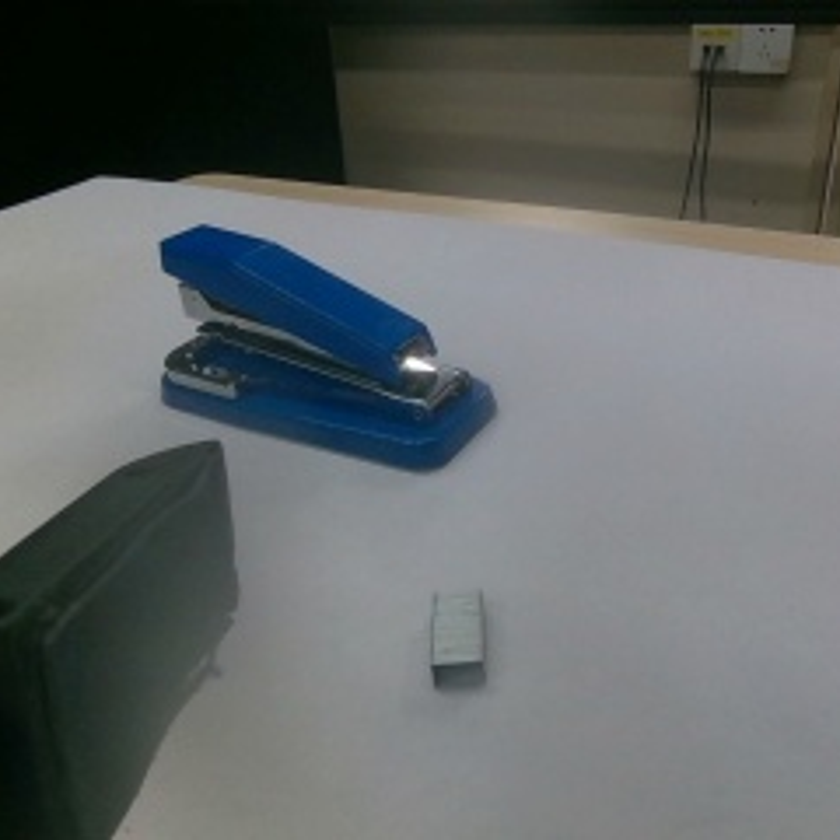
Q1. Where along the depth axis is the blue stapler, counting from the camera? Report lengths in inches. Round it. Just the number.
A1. 11

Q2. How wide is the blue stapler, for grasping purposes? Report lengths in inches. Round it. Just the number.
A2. 2

